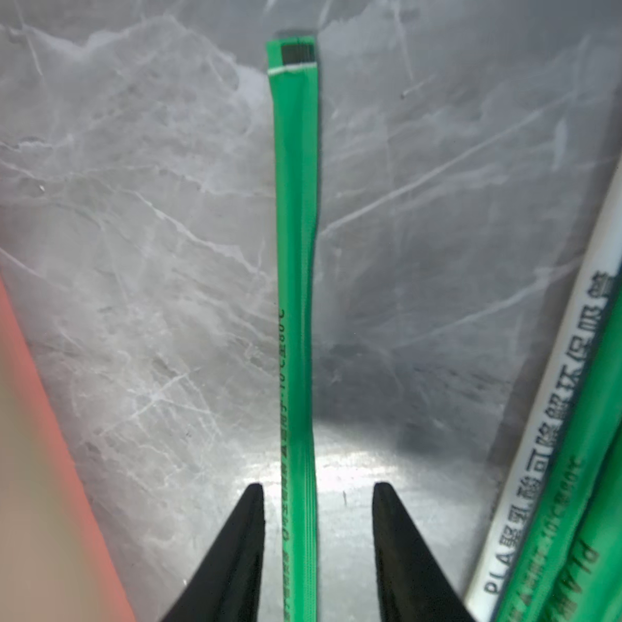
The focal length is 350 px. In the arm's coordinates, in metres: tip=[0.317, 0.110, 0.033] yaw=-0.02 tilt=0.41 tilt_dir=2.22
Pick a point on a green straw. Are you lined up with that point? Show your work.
Green straw: at (293, 72)
Where the gripper would land: (337, 462)
Offset right in the image ≈ -0.014 m
Offset up in the image ≈ 0.110 m
Image right, in the arm's axes = (cos(yaw), sin(yaw)) = (cos(-0.02), sin(-0.02)) = (1.000, -0.020)
Image up, in the arm's axes = (-sin(yaw), cos(yaw)) = (0.020, 1.000)
Move = offset right * image right + offset up * image up = -0.014 * (1.000, -0.020) + 0.110 * (0.020, 1.000) = (-0.012, 0.110) m
Target = tip + move = (0.317, 0.110) + (-0.012, 0.110) = (0.305, 0.220) m
Length of the move = sqrt((-0.012)^2 + 0.110^2) = 0.111 m
Lined up (within 0.02 m)? 0.111 >= 0.02, so no
